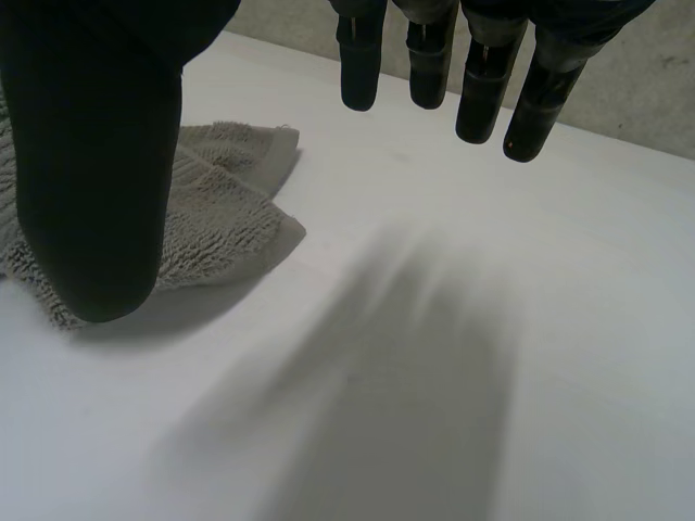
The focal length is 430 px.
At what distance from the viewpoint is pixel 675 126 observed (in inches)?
22.57

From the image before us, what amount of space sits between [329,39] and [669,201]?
1.839 ft

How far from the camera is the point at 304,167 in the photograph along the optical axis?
346 mm

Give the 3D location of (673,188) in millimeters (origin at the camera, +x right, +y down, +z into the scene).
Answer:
(367, -76, 471)

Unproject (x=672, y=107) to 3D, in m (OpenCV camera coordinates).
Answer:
(0.439, -0.199, 0.566)

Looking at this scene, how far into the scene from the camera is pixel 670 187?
1.549ft

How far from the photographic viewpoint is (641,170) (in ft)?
1.64

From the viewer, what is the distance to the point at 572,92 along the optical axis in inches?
24.04

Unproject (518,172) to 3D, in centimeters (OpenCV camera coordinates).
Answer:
(17.2, -8.4, 41.9)

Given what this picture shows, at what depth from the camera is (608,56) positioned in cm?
57.1

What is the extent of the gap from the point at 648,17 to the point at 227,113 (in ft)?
1.76

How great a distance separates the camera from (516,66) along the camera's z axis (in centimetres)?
62.2

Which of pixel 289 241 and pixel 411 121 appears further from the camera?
pixel 411 121

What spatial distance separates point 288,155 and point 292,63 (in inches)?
14.95

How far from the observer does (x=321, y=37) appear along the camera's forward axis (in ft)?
2.41

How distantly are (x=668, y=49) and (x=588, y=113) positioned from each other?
0.11 metres

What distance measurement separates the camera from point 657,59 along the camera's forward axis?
1.804 ft

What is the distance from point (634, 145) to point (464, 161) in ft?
1.14

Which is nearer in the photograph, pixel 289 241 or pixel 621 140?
pixel 289 241

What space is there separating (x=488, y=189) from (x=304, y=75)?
0.35m

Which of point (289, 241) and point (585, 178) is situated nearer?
point (289, 241)
